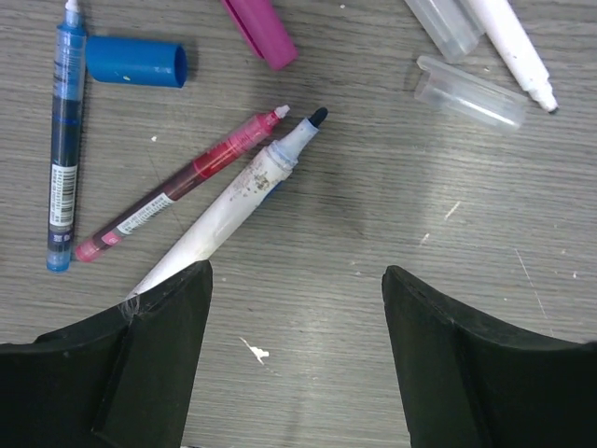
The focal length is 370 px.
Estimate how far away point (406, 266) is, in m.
0.176
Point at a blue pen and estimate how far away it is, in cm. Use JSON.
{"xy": [69, 58], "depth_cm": 13.0}
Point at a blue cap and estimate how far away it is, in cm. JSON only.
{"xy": [117, 60], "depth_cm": 12.3}
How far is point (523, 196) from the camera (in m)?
0.157
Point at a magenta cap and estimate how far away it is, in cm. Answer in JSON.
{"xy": [257, 22], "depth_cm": 12.1}
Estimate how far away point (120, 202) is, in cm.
16.5
